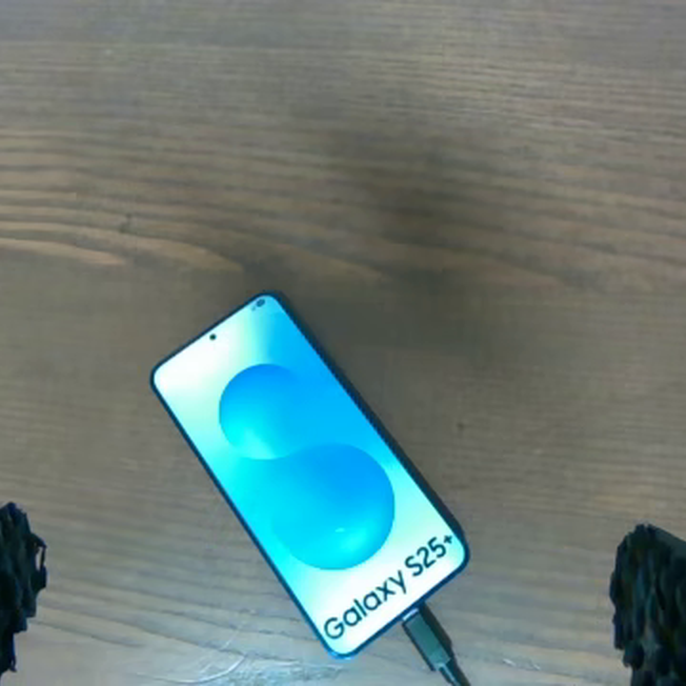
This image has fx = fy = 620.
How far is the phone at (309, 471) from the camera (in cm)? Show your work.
True size: about 15.4 cm
Edge pixels: (207, 328), (408, 609)
Size in the image = sqrt((408 - 207)^2 + (609 - 328)^2) = 345 px
Distance from the camera = focal length * true size / size in the image = 620 * 15.4 / 345 = 27.7 cm
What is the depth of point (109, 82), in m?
0.357
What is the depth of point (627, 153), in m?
0.328
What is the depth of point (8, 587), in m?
0.094
